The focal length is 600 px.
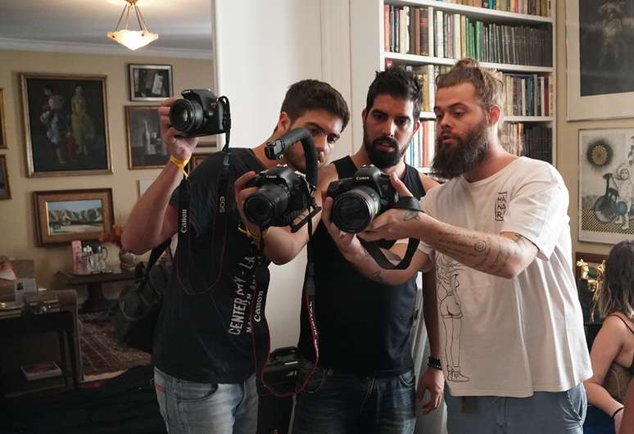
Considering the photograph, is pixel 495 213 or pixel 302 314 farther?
pixel 302 314

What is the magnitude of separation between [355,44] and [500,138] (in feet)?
4.07

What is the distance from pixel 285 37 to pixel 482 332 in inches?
60.4

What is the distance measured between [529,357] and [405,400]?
401 mm

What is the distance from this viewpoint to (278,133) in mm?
1504

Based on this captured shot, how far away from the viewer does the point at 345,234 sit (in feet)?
4.21

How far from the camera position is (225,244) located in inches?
52.0

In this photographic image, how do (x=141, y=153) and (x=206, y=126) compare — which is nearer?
(x=206, y=126)

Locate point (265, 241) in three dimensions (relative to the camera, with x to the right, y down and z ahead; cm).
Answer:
(-11, 5, 131)

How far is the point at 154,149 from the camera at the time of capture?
621 cm

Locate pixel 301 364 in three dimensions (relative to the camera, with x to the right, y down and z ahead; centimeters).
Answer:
(-4, 39, 160)

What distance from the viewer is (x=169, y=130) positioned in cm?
129

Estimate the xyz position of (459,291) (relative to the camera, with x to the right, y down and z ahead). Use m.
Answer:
(0.32, 0.17, 1.36)

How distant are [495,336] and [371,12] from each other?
160cm

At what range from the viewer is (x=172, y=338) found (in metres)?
1.32

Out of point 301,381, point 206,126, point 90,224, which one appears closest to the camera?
point 206,126

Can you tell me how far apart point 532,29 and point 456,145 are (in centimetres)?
202

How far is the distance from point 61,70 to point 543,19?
4608 mm

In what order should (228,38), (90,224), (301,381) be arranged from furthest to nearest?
(90,224)
(228,38)
(301,381)

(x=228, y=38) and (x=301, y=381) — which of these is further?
(x=228, y=38)

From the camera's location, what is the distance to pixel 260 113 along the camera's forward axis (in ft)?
7.72

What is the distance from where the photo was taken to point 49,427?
314 centimetres

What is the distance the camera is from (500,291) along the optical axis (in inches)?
51.4
